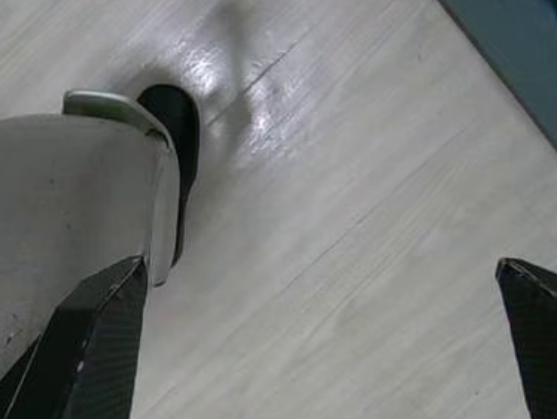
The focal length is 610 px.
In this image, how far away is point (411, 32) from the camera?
0.609 meters

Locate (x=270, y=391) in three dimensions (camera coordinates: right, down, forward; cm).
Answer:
(-1.0, 20.8, 69.3)

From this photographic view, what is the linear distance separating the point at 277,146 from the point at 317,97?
0.066 metres

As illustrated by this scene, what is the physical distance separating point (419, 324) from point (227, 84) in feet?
1.124

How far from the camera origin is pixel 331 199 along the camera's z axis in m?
0.646

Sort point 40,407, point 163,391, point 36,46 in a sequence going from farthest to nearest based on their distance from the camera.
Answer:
1. point 163,391
2. point 36,46
3. point 40,407

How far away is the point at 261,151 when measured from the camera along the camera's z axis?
0.628 meters

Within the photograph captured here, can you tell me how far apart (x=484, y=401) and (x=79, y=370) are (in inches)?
28.41

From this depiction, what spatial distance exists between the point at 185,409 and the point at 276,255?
20.9 cm

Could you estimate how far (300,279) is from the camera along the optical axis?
2.182 feet

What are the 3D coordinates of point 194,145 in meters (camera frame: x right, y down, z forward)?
(-0.086, -0.066, 0.610)

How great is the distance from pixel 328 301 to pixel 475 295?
168 mm

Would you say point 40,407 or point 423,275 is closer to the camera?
point 40,407

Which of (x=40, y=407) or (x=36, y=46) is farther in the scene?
(x=36, y=46)

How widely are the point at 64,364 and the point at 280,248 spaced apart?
0.579 m

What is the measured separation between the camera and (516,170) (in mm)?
651

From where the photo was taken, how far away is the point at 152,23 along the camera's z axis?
1.930 ft

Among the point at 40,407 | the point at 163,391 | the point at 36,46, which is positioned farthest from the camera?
the point at 163,391

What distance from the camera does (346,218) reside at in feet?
2.141

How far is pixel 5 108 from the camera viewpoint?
59.5cm

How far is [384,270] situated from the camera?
66.9 centimetres

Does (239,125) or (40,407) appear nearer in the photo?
(40,407)

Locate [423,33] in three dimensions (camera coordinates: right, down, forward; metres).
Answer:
(0.148, -0.180, 0.611)
